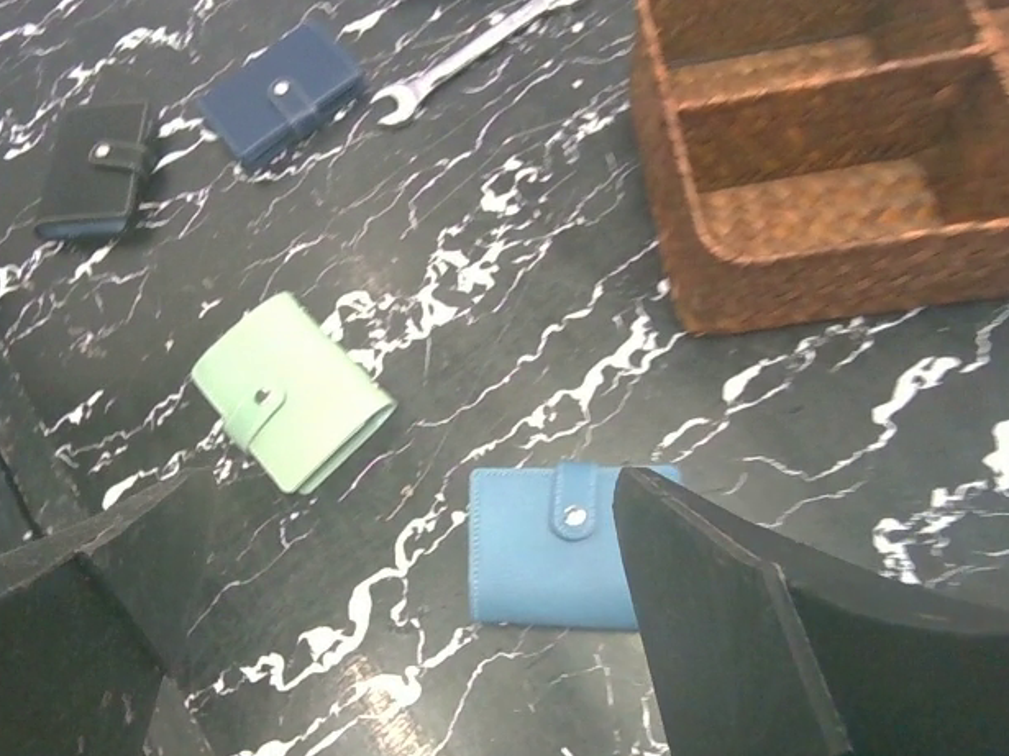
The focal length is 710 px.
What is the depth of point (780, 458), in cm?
36.3
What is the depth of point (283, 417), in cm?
40.2
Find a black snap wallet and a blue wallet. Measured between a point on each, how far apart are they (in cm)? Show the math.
Black snap wallet: pixel (100, 169), depth ≈ 49.6 cm
Blue wallet: pixel (545, 546), depth ≈ 34.8 cm
Offset across the image ≈ 36.8 cm
Depth offset = 49.6 − 34.8 = 14.8 cm
Total distance = √(offset across the image² + depth offset²) = √(36.8² + 14.8²) = 39.7 cm
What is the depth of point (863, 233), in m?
0.40
